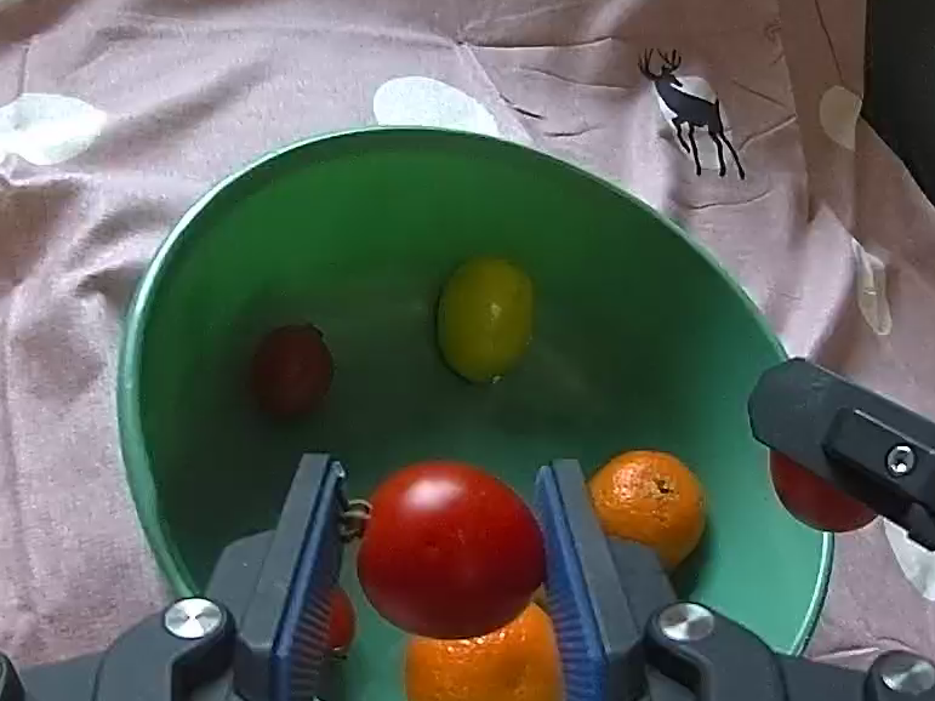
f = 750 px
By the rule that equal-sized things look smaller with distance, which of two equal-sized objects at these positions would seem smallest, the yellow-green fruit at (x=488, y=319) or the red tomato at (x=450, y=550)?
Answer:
the yellow-green fruit
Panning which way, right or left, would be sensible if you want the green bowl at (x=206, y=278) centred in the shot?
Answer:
left
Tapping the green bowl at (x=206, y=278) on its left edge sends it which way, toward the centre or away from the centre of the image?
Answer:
toward the centre
